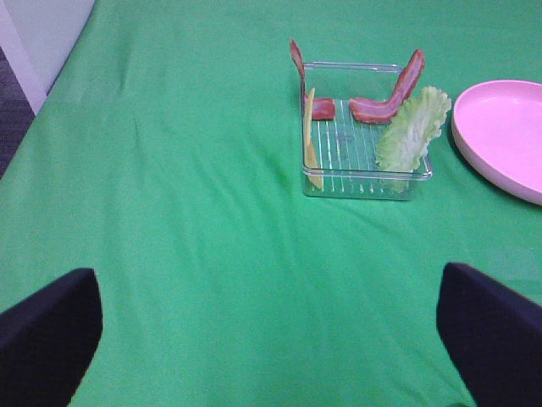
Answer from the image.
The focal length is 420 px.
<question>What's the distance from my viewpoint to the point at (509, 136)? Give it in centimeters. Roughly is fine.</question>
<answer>53 cm</answer>
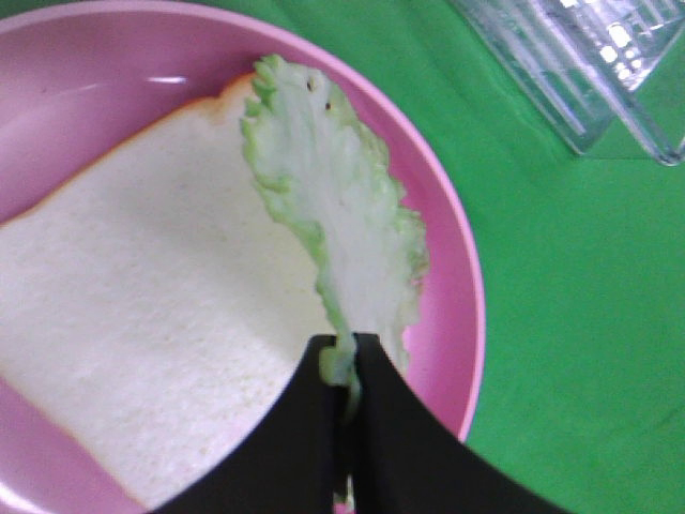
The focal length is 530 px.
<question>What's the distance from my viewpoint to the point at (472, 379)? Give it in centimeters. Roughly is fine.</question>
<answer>20 cm</answer>
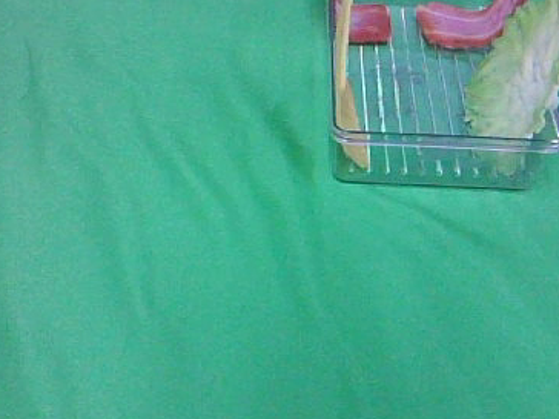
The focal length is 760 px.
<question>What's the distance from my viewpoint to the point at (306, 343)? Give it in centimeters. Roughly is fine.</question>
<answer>40 cm</answer>
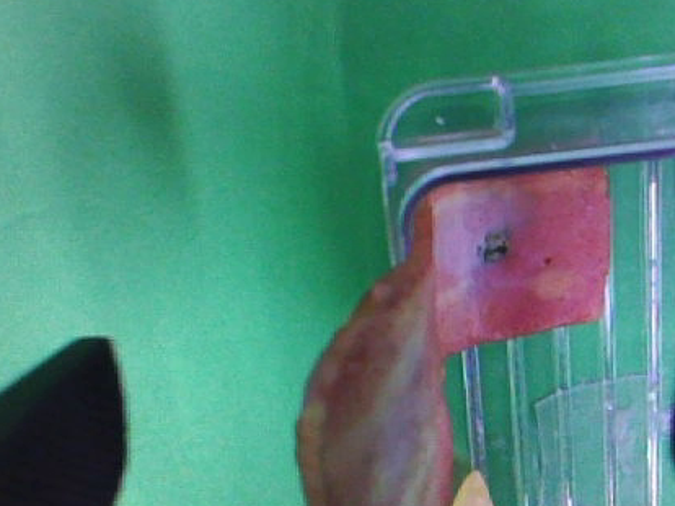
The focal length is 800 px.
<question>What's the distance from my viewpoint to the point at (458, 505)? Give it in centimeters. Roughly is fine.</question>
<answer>20 cm</answer>
